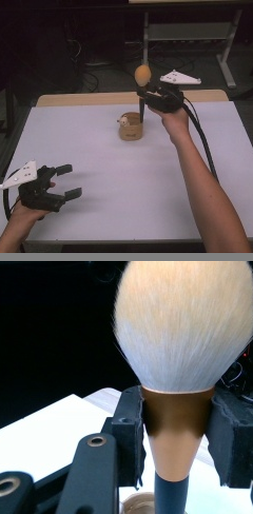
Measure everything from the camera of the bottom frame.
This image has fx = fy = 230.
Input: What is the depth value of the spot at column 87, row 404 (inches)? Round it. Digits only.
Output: 21
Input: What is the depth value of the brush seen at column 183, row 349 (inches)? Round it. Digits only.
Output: 3
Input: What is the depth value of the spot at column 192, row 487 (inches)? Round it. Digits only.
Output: 12
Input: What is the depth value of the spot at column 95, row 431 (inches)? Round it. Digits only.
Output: 17
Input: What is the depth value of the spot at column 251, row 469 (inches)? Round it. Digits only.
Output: 3
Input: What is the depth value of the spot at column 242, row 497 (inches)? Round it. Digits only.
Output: 11
